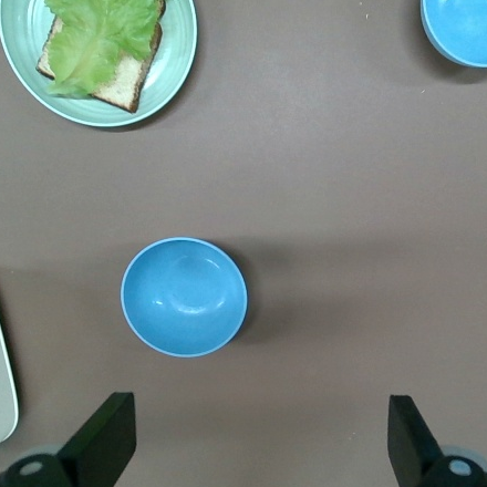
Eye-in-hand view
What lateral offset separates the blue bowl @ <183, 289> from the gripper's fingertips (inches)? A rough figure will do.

left: 5 in

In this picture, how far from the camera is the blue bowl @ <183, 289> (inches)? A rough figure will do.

20 in

